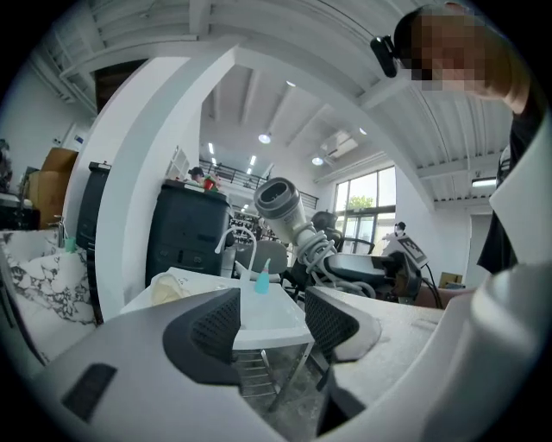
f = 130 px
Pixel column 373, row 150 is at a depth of 13 feet.
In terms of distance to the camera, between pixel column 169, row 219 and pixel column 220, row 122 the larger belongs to pixel column 220, row 122.
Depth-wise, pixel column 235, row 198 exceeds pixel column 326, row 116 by 8 feet.
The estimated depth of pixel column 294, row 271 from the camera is 4 feet.
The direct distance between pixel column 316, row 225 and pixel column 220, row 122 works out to 20 feet.
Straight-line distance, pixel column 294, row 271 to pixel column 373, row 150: 18 feet.
